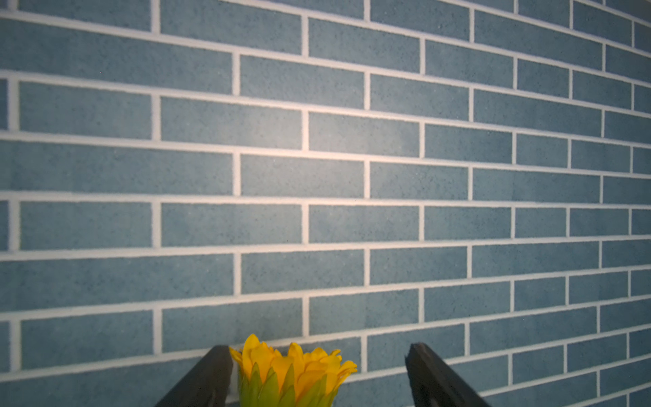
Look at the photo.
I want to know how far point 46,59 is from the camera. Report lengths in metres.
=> About 0.169 m from the camera.
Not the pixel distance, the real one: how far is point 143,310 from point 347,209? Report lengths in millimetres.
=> My estimate is 190 mm.
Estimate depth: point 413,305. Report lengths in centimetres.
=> Depth: 24.0 cm.
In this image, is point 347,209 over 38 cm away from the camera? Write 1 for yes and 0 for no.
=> 0
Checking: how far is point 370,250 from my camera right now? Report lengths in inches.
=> Maybe 9.0 in.
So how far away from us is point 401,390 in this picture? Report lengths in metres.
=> Somewhere near 0.237 m.
